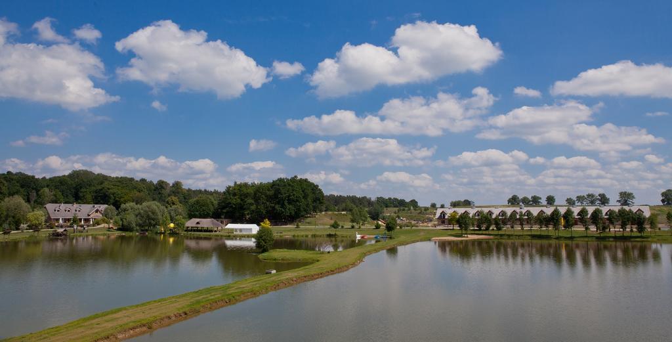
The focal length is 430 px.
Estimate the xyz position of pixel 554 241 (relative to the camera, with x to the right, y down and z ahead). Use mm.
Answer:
(35893, 11658, 70000)

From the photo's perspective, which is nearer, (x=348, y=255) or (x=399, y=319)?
(x=399, y=319)

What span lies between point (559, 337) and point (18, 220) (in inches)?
3596

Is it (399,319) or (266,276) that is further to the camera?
(266,276)

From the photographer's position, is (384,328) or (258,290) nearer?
(384,328)

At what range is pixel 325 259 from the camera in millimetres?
46219

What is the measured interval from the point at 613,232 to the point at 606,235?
14.4 feet

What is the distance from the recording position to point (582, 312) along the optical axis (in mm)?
24531

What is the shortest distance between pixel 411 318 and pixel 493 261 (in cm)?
2698

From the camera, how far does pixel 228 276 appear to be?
37.0 metres

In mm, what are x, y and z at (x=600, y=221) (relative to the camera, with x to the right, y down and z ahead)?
(45735, 8728, 73500)

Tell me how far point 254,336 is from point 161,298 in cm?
1053

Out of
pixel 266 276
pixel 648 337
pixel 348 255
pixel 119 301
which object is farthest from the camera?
pixel 348 255

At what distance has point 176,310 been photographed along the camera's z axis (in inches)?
955

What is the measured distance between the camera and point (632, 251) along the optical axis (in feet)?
180

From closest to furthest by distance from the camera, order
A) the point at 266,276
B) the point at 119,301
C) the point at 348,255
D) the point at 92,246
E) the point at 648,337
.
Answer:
the point at 648,337
the point at 119,301
the point at 266,276
the point at 348,255
the point at 92,246

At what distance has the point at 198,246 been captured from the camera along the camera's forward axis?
208 feet

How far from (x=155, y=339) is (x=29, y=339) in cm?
519

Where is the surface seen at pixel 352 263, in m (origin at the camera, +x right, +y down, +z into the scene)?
(1.74, 9.64, 44.31)

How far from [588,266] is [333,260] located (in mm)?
25899

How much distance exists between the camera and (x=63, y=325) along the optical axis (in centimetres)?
2131

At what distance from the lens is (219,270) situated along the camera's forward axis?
40.2 metres

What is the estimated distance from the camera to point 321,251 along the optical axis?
5684 centimetres
